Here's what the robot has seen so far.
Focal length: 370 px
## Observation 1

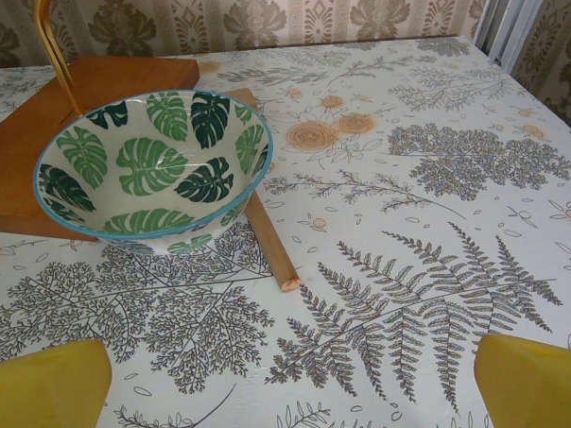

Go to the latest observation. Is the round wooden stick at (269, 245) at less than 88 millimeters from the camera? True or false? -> False
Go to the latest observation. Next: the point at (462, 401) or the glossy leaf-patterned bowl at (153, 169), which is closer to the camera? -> The point at (462, 401)
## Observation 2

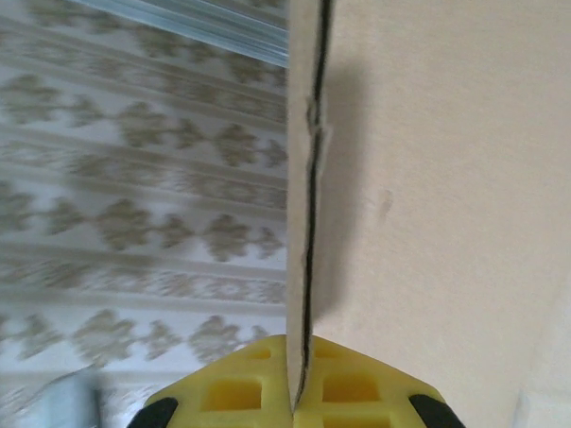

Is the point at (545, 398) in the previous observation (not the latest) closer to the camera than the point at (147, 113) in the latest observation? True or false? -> True
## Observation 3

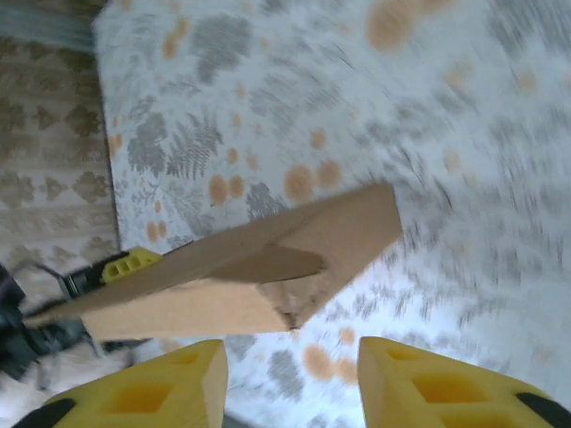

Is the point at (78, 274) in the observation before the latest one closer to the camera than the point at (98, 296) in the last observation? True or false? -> False
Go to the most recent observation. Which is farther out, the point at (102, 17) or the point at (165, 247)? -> The point at (102, 17)
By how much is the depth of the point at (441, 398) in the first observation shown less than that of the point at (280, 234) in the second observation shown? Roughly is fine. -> 396 millimeters
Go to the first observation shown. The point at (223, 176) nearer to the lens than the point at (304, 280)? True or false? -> False
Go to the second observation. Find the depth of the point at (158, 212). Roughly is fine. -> 496 millimeters
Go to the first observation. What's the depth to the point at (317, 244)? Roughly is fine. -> 219 millimeters
